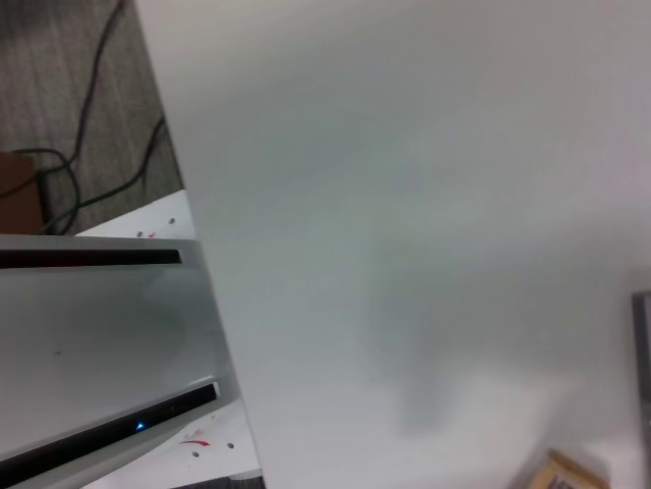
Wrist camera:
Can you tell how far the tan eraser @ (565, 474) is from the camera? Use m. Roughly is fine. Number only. 0.19
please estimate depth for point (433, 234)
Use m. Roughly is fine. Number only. 0.22
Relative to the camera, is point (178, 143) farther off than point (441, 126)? Yep
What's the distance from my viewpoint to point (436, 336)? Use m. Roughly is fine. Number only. 0.22
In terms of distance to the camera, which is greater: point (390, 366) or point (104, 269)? point (104, 269)
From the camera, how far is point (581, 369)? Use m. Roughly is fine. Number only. 0.20
